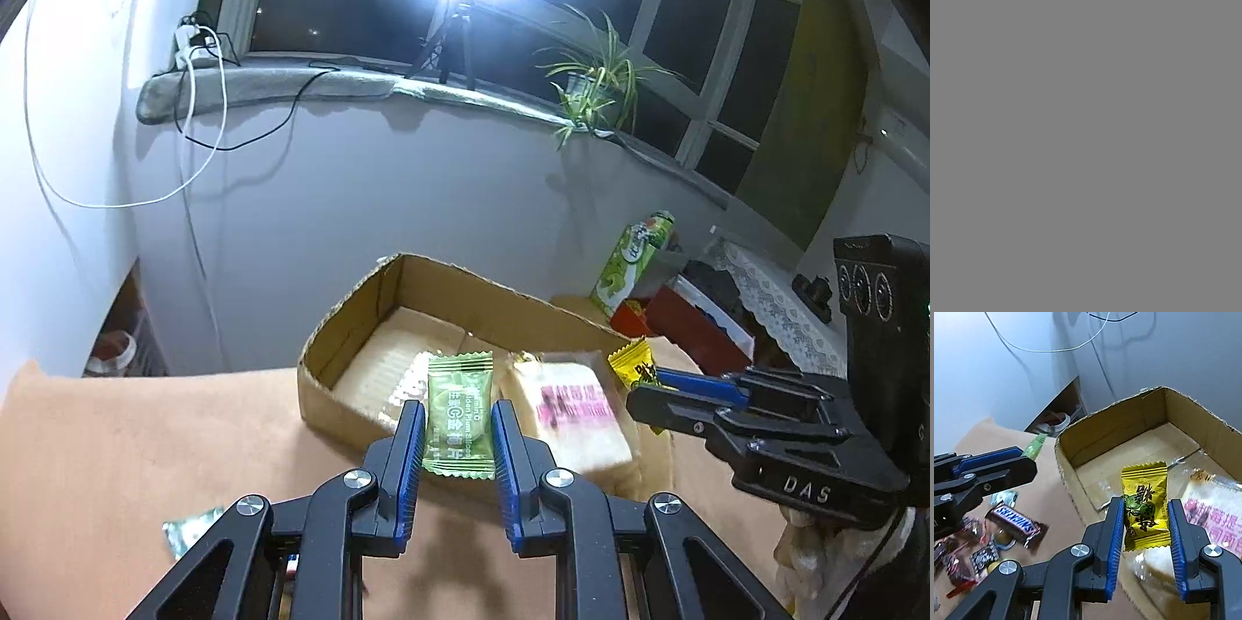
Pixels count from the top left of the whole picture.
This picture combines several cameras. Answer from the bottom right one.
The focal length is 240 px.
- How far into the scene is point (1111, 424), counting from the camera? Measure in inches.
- About 12.1 inches
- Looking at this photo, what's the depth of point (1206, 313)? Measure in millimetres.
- About 415 millimetres
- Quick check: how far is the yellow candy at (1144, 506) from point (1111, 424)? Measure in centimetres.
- About 20.8 centimetres
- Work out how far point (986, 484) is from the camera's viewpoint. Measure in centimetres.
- About 13.8 centimetres
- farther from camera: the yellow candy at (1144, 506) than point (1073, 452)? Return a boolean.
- False
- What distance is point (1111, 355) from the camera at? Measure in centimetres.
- About 66.2 centimetres
